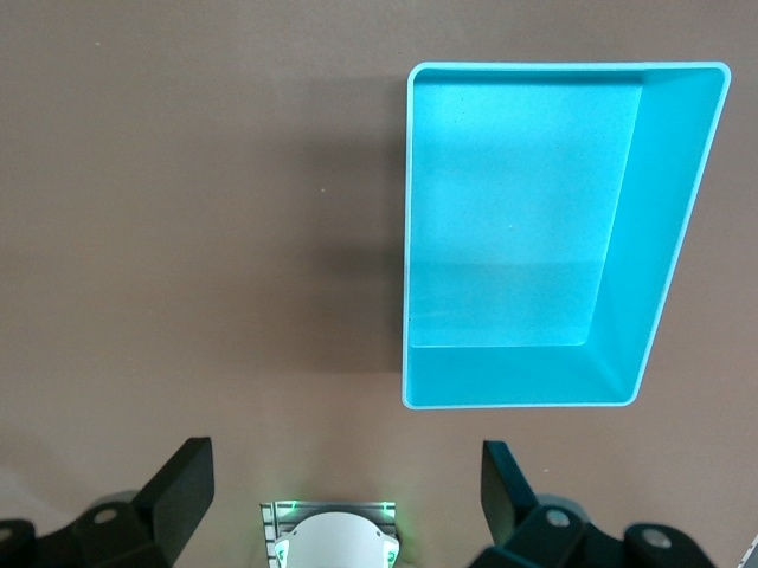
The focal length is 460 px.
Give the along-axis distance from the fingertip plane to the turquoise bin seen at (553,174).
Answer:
0.319 m
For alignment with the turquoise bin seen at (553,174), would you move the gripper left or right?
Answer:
right
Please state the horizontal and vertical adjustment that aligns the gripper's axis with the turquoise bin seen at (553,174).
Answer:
right by 0.189 m and up by 0.137 m
